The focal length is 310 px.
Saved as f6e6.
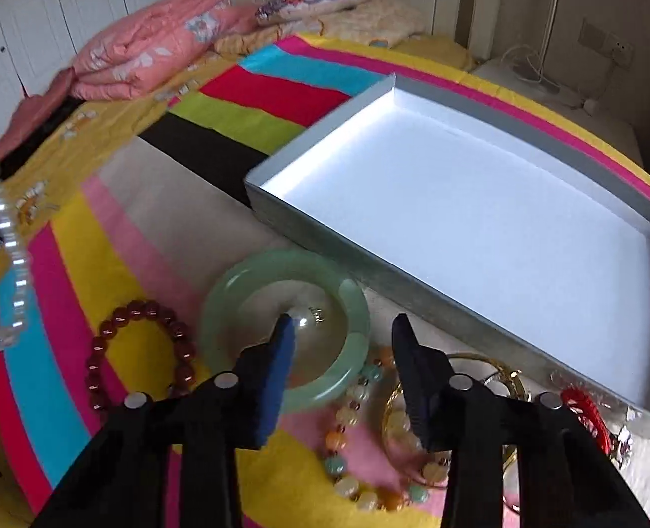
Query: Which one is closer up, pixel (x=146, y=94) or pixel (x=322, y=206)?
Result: pixel (x=322, y=206)
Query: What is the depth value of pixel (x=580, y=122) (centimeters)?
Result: 48.4 centimetres
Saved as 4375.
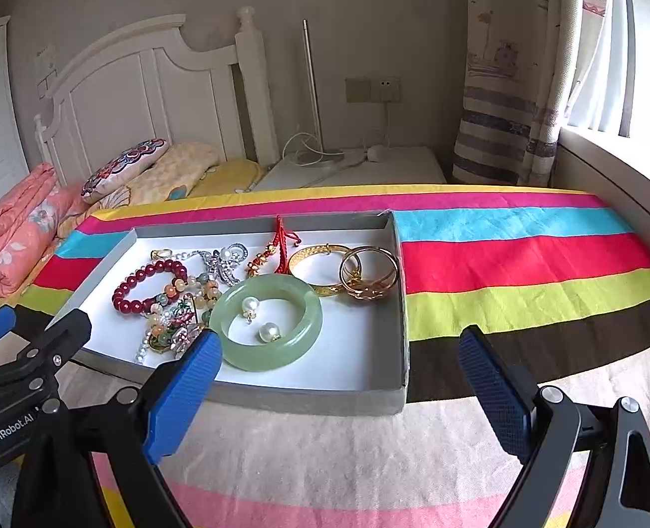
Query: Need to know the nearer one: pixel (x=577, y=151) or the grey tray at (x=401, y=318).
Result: the grey tray at (x=401, y=318)
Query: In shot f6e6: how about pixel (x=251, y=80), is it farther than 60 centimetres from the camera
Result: no
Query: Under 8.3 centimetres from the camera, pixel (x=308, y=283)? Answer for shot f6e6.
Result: no
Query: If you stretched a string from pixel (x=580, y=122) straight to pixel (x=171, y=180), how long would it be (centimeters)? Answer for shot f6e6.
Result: 82.5 centimetres
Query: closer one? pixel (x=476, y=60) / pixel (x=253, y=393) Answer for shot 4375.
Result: pixel (x=253, y=393)
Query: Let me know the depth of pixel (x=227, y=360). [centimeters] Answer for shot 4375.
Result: 18.2 centimetres
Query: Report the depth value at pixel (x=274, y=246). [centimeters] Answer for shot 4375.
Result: 28.3 centimetres
